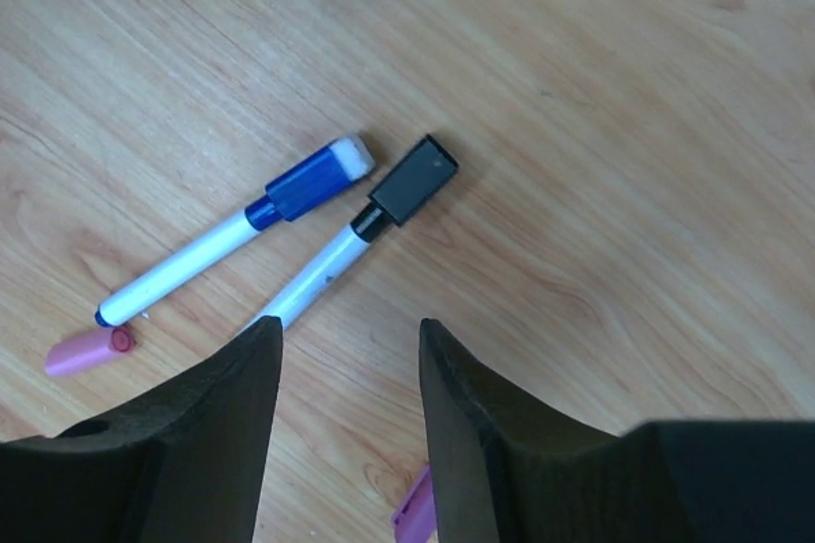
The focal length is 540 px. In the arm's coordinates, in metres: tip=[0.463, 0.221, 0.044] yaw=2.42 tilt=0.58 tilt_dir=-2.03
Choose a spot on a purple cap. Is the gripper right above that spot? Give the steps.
Purple cap: pixel (413, 520)
Going straight down, the gripper lands at: (363, 302)
Gap right in the picture ≈ 0.019 m
Gap up in the picture ≈ -0.078 m
Picture right, in the arm's axes = (cos(yaw), sin(yaw)) = (cos(2.42), sin(2.42)) = (-0.751, 0.661)
Picture up, in the arm's axes = (-sin(yaw), cos(yaw)) = (-0.661, -0.751)
Move = gap right × picture right + gap up × picture up = 0.019 × (-0.751, 0.661) + (-0.078) × (-0.661, -0.751) = (0.037, 0.071) m
Goal = tip + move = (0.463, 0.221) + (0.037, 0.071) = (0.500, 0.292) m
Length of the move = √(0.037² + 0.071²) = 0.080 m
Lined up (within 0.02 m)? 0.080 ≥ 0.02, so no
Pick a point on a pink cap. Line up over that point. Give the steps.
Pink cap: pixel (99, 347)
Going straight down, the gripper lands at: (363, 302)
Gap right in the picture ≈ -0.091 m
Gap up in the picture ≈ -0.020 m
Picture right, in the arm's axes = (cos(yaw), sin(yaw)) = (cos(2.42), sin(2.42)) = (-0.751, 0.661)
Picture up, in the arm's axes = (-sin(yaw), cos(yaw)) = (-0.661, -0.751)
Move = gap right × picture right + gap up × picture up = -0.091 × (-0.751, 0.661) + (-0.020) × (-0.661, -0.751) = (0.082, -0.045) m
Goal = tip + move = (0.463, 0.221) + (0.082, -0.045) = (0.545, 0.176) m
Length of the move = √(0.082² + (-0.045)²) = 0.094 m
Already lined up (within 0.02 m)? 0.094 ≥ 0.02, so no
